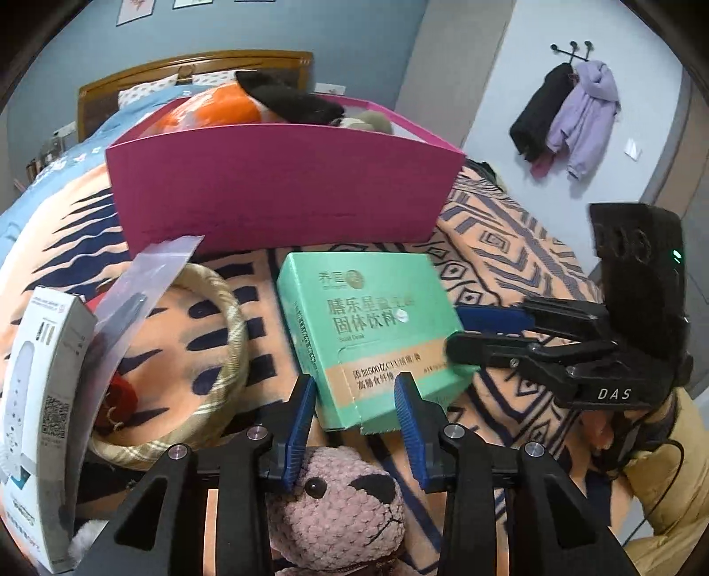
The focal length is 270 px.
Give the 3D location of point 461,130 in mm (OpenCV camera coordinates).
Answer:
(719, -1249, 1465)

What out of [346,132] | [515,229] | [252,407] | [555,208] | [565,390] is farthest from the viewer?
[555,208]

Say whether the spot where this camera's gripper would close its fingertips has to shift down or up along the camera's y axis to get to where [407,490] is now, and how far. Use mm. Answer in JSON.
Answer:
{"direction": "down", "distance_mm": 62}

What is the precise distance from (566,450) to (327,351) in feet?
0.69

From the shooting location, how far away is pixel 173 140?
11.7cm

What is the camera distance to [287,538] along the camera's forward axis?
2.50 inches

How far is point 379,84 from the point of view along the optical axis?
170.8 centimetres

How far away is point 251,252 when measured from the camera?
21.3 centimetres

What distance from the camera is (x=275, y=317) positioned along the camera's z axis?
0.586ft

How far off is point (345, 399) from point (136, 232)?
0.20 metres

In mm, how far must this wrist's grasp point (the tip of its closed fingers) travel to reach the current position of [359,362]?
13

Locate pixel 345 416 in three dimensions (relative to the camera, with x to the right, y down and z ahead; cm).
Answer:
(-0.4, 4.4, 10.9)

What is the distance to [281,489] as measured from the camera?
0.06 m

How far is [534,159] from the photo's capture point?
1.06 m

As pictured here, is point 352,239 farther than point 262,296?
Yes

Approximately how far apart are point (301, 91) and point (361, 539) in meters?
0.30

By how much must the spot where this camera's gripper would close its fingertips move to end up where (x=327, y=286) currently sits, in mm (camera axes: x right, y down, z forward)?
(-15, -48, 7)

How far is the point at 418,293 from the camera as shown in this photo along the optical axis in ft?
0.54

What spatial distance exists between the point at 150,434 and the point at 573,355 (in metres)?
0.22

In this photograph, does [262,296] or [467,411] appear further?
[262,296]

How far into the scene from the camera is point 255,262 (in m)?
0.21

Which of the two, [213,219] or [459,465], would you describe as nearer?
[459,465]

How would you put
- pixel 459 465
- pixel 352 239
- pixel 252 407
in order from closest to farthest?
pixel 459 465, pixel 252 407, pixel 352 239

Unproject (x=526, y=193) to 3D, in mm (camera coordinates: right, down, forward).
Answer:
(975, -682, 1235)

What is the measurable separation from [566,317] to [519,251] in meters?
0.24

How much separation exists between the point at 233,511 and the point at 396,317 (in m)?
0.12

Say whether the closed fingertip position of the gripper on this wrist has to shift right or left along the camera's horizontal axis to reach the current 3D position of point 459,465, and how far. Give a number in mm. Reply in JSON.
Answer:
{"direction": "right", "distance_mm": 29}
